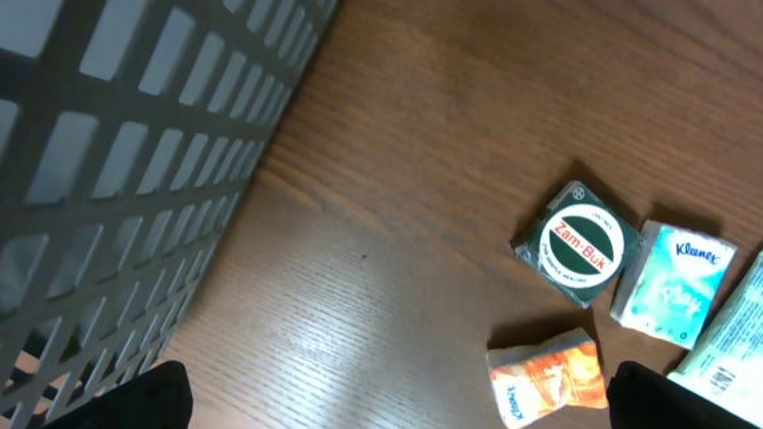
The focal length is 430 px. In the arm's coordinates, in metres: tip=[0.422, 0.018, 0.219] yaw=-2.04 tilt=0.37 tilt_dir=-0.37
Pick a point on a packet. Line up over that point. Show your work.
Packet: pixel (544, 375)
Where the gripper would land: (405, 253)
Error right in the image ≈ 0.095 m
Error up in the image ≈ -0.076 m
Image right, in the arm's axes = (cos(yaw), sin(yaw)) = (cos(-2.04), sin(-2.04)) = (-0.452, -0.892)
Image up, in the arm's axes = (-sin(yaw), cos(yaw)) = (0.892, -0.452)
Move = error right × image right + error up × image up = 0.095 × (-0.452, -0.892) + (-0.076) × (0.892, -0.452) = (-0.111, -0.050) m
Goal = tip + move = (0.422, 0.018) + (-0.111, -0.050) = (0.311, -0.032) m
Distance to move = √((-0.111)² + (-0.050)²) = 0.122 m
Lined up already (within 0.02 m)? 0.122 ≥ 0.02, so no
